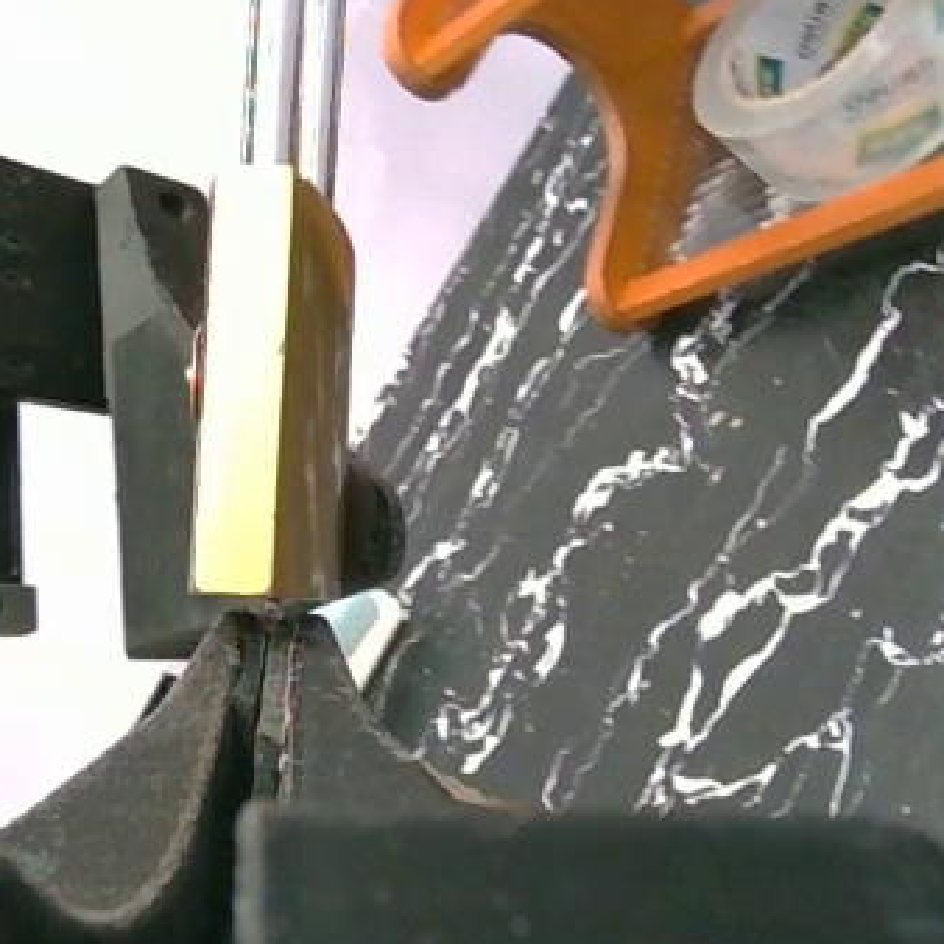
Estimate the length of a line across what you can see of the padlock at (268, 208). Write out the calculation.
Physical size ≈ 1.4 cm
Edges: (212, 206), (332, 211)
Apparent size = √((332 − 212)² + (211 − 206)²) = 120 px
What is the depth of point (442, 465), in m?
0.665
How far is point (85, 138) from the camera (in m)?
0.707
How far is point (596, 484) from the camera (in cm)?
54.7
